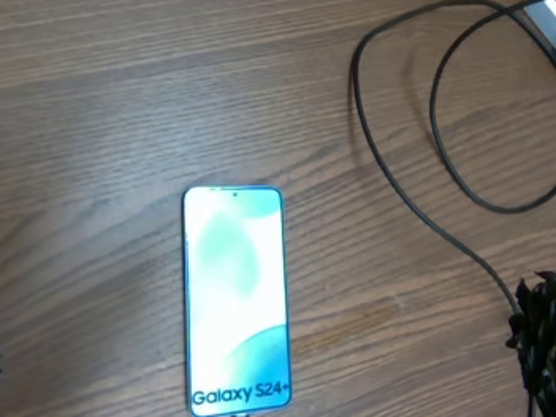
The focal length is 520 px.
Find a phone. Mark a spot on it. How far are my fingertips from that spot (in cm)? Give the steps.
Where the fingertips would meet: at (238, 319), depth ≈ 9.5 cm
Phone: at (233, 214), depth ≈ 38.0 cm
Forward = object depth − fingertip depth = 38.0 − 9.5 = 28.5 cm
Right of the fingertips ≈ -0.7 cm
Down from the fingertips ≈ 2.4 cm
Distance = √(forward² + right² + down²) = √(28.5² + (-0.7)² + 2.4²) = 28.6 cm
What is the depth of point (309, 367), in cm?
38.6
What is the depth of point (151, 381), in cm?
35.2
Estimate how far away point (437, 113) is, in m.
0.46
